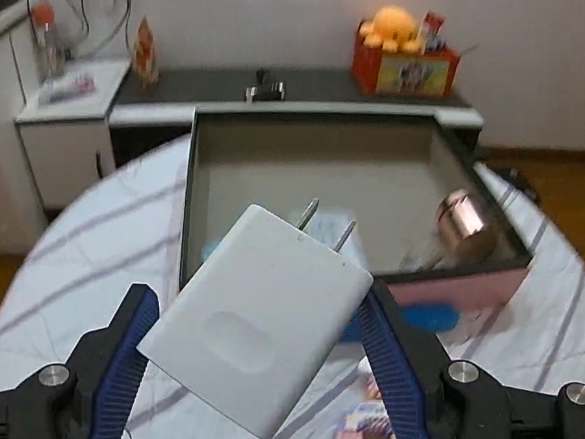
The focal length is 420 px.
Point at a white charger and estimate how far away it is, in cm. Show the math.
Location: (246, 335)
Edges: (194, 275), (323, 361)
Size in the image = √((323 − 194)² + (361 − 275)²) = 155 px
Real size ≈ 3.7 cm
Distance from the camera = focal length × real size ÷ size in the image = 420 × 3.7 ÷ 155 = 10.0 cm
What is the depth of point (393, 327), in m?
0.089
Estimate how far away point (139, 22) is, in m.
1.332
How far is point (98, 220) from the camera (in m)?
0.389
